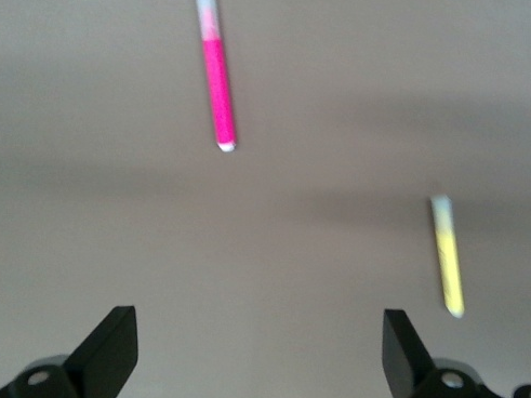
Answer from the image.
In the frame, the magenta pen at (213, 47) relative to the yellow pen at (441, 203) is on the left.
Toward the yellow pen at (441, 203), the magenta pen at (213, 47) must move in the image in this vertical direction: down.
